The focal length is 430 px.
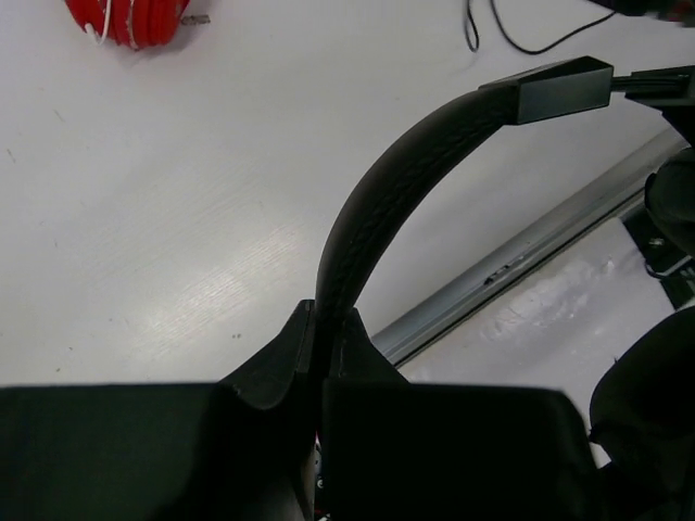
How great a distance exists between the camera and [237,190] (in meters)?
0.45

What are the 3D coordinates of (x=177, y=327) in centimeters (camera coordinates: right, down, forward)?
(-18.0, 6.7, 45.0)

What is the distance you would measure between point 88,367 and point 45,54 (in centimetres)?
33.0

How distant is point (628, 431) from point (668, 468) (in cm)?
1.5

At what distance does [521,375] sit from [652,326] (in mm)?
157

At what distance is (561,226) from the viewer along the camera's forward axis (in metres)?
0.47

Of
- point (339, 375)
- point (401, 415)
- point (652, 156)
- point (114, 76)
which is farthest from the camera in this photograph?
point (652, 156)

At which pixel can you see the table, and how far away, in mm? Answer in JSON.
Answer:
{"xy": [163, 239], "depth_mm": 448}

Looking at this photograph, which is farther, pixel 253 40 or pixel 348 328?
pixel 253 40

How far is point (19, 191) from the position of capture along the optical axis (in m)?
0.44

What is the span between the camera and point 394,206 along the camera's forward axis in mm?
102

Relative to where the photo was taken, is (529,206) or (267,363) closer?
(267,363)

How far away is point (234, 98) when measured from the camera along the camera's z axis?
1.478 feet

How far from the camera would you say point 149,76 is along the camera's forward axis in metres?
0.45

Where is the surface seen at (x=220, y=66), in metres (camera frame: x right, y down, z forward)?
(-0.134, -0.210, 0.450)

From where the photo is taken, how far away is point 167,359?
1.476 ft

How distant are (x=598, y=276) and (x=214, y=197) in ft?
1.39

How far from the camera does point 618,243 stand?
465 mm
